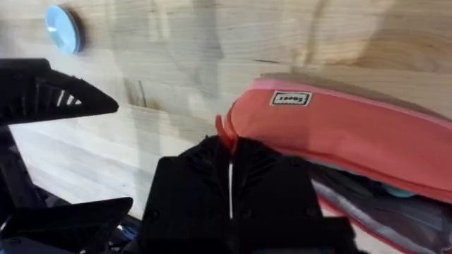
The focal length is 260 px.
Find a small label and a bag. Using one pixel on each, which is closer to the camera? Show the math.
Small label: at (284, 97), depth ≈ 25.3 cm
Bag: at (378, 144), depth ≈ 20.2 cm
Depths: 20.2 < 25.3
Answer: bag
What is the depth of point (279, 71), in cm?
29.2
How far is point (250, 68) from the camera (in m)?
0.308
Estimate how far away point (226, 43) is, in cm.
31.1
